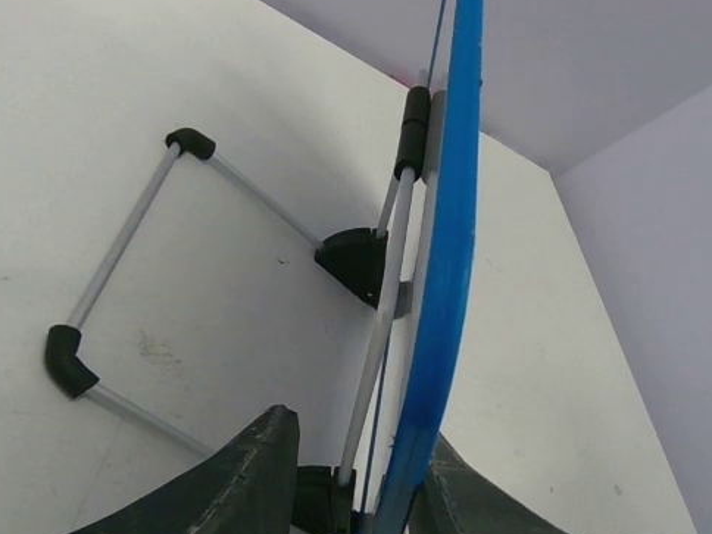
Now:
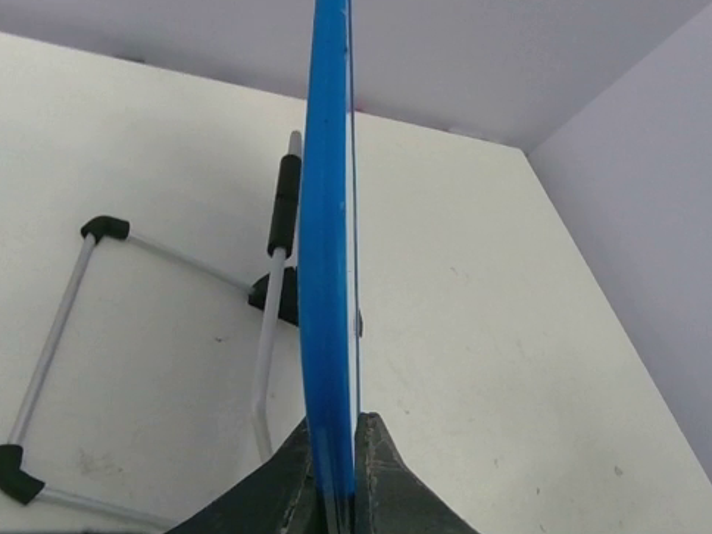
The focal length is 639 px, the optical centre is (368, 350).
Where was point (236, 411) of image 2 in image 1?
[290, 345]
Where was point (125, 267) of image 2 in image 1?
[201, 183]
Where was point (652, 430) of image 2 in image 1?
[648, 458]
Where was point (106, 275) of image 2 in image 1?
[182, 187]
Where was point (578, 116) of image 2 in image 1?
[607, 149]
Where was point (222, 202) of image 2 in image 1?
[291, 144]
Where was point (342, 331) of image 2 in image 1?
moved
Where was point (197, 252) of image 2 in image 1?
[265, 184]
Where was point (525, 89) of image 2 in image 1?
[568, 110]
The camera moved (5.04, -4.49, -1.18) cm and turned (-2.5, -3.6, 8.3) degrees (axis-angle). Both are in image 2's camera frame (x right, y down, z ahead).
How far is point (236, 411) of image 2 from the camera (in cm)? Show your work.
Match in image 1: (290, 345)
Lens distortion: small
Without the rotation = (290, 345) rotated by (2.5, 3.6, -8.3) degrees = (328, 326)
Disparity in x = 328 - 236 = 92 px
Pixels from centre = 328 - 368 = -40 px
Depth = (focal length * move right - pixels from centre * move ahead) / disparity = (639 * 5.04 - (-40) * (-1.18)) / 92 = (3220.56 - 47.2) / 92 = 3173.36 / 92 = 34.5 cm
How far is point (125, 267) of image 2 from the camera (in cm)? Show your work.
Match in image 1: (201, 183)
Lens distortion: small
Without the rotation = (201, 183) rotated by (2.5, 3.6, -8.3) degrees = (217, 179)
Disparity in x = 217 - 125 = 92 px
Pixels from centre = 217 - 368 = -151 px
Depth = (focal length * move right - pixels from centre * move ahead) / disparity = (639 * 5.04 - (-151) * (-1.18)) / 92 = (3220.56 - 178.18) / 92 = 3042.38 / 92 = 33.1 cm
